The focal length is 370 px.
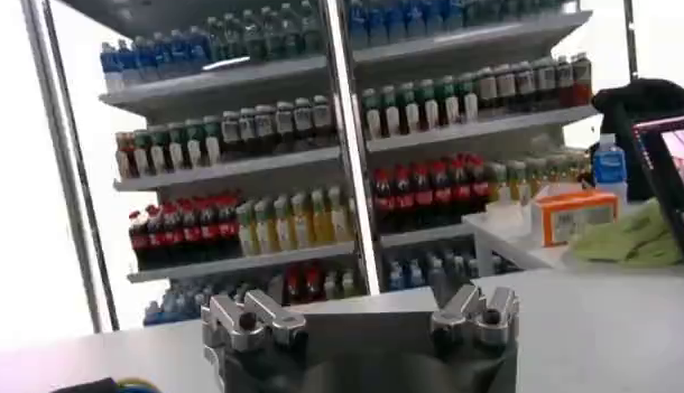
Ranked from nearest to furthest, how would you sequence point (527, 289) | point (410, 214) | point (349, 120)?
point (527, 289) < point (349, 120) < point (410, 214)

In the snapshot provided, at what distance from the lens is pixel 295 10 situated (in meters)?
1.45

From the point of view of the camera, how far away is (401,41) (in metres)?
1.42

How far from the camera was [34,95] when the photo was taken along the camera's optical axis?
207.8 cm

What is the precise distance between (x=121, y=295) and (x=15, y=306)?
2.162ft

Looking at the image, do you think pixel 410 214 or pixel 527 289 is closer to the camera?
pixel 527 289

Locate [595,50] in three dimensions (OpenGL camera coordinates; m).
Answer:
(1.209, 0.692, -1.740)

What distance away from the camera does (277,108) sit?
1.44 metres

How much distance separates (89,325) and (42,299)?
0.32 meters

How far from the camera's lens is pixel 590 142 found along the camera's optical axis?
4.963 ft

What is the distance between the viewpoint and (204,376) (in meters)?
0.46

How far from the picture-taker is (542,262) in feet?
2.27

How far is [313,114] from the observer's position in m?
1.43

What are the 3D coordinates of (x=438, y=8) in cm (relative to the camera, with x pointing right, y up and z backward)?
(36.5, 70.7, -139.5)

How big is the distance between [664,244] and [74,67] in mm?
2586

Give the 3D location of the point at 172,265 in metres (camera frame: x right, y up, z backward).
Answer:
(-0.648, -0.265, -1.419)

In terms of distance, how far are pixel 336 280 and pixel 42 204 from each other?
1838mm

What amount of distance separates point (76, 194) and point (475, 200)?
2113 mm

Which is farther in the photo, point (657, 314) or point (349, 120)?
point (349, 120)

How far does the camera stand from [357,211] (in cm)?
127.6

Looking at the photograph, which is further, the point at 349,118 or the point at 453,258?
the point at 453,258

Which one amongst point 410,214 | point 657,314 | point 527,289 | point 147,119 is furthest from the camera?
point 147,119

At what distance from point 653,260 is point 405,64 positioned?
1.15m
